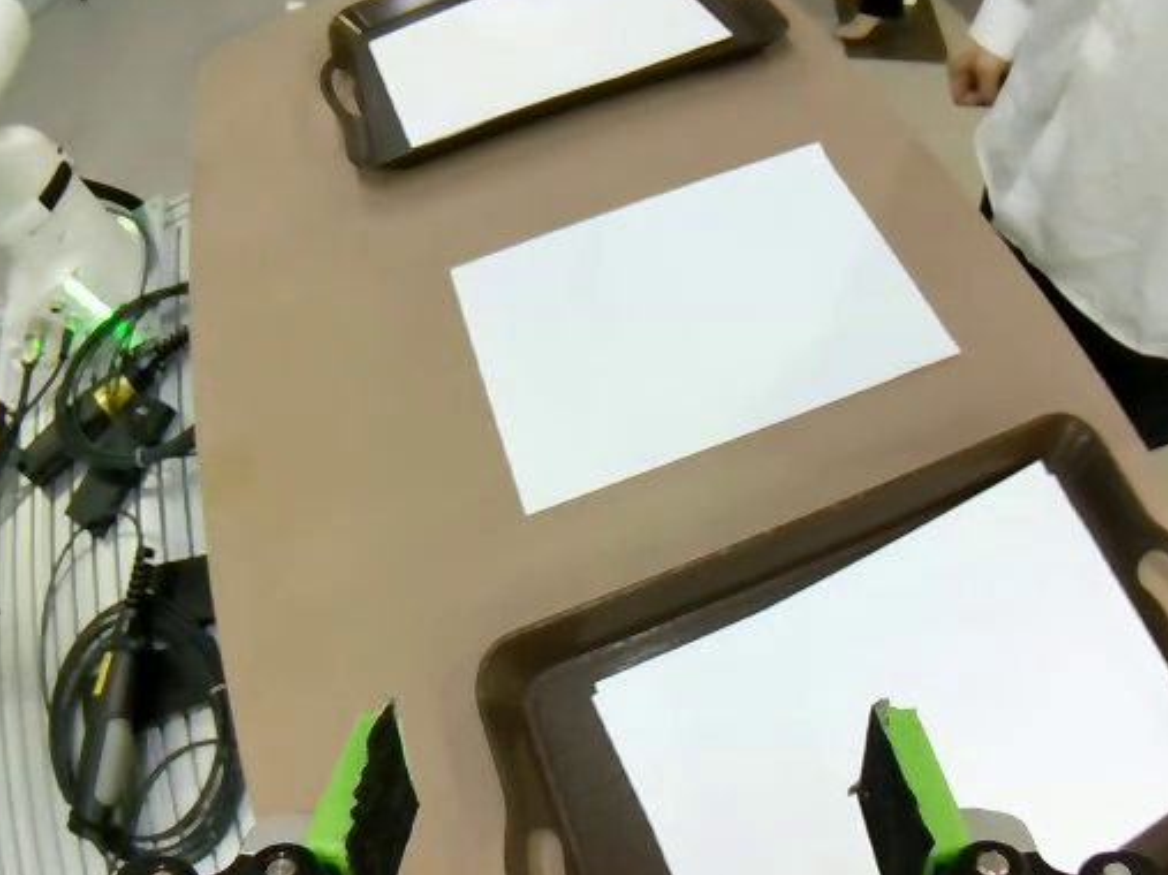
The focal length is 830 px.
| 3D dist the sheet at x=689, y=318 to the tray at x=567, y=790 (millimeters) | 308 |
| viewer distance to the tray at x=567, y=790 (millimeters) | 420 |
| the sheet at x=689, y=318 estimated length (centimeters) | 30 |
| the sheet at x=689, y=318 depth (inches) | 21 |
